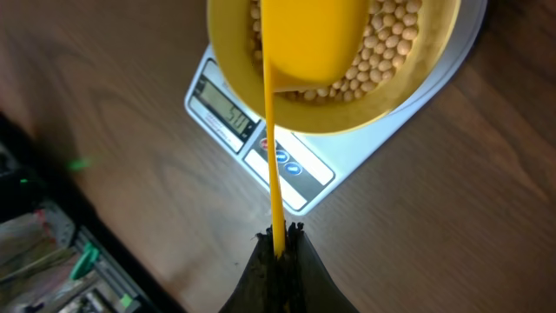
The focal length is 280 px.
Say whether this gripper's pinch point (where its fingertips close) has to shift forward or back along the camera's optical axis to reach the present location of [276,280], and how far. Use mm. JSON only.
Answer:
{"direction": "back", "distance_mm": 29}

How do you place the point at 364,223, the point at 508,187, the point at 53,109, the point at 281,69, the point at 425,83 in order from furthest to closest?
the point at 53,109 → the point at 364,223 → the point at 508,187 → the point at 425,83 → the point at 281,69

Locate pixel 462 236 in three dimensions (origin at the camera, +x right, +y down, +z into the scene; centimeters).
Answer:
(13.9, 6.1, 20.7)

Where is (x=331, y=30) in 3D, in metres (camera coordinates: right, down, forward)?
(0.021, -0.046, 0.104)

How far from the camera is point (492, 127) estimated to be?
0.596 ft

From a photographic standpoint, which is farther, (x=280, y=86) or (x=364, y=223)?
(x=364, y=223)

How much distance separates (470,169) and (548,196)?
46 millimetres

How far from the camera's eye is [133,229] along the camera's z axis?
1.224ft

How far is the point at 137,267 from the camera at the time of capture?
1.283ft

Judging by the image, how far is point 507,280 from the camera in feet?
0.665

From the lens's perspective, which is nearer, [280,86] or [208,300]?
[280,86]

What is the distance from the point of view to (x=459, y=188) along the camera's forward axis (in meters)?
0.200

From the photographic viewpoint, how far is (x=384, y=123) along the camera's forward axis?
0.187 m

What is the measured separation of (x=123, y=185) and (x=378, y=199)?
1.000 feet

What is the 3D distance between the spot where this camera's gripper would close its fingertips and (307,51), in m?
0.075

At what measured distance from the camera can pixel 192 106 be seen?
25.8cm

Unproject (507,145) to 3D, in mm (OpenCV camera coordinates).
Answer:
(151, -6, 181)

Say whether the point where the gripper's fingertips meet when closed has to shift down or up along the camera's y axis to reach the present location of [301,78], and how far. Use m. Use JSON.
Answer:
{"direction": "up", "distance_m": 0.065}

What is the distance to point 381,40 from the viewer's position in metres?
0.155

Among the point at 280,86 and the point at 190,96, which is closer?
the point at 280,86

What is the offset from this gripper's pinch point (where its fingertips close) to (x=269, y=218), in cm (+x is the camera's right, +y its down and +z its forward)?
(-0.5, 2.7, 18.1)

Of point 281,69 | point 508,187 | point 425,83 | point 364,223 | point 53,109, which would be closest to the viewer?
point 281,69

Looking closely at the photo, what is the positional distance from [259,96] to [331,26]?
69 mm

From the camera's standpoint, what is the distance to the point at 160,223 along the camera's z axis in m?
0.346

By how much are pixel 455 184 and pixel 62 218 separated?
18.68 inches

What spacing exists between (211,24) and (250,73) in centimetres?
3.4

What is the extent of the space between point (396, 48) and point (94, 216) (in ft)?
1.434
